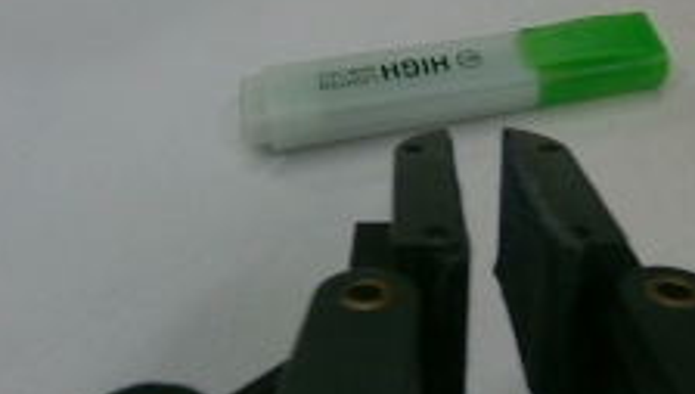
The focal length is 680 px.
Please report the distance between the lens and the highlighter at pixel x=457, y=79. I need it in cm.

~19.2 centimetres.

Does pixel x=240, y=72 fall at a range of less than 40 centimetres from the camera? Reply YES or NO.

YES.

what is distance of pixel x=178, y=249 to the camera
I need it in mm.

~192 millimetres.

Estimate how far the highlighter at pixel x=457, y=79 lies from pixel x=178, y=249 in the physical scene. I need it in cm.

~9.2 centimetres.

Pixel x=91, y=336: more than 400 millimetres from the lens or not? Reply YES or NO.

NO.

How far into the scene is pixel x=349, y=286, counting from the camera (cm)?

~7.5 centimetres.

